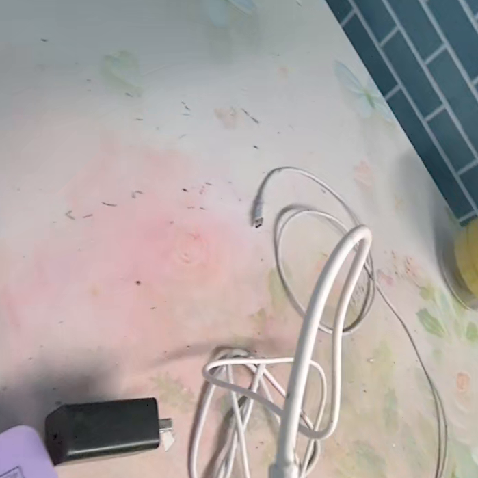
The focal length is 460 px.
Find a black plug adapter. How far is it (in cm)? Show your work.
Pixel: (102, 428)
Endpoints: (45, 437), (159, 419)
Span in pixels = √((159 − 45)² + (437 − 419)²) = 115 px
Real span ≈ 6.0 cm
Distance = focal length × real span / span in pixels = 460 × 6.0 / 115 = 24.0 cm
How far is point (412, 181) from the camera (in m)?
0.62
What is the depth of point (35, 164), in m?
0.31
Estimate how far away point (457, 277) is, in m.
0.60
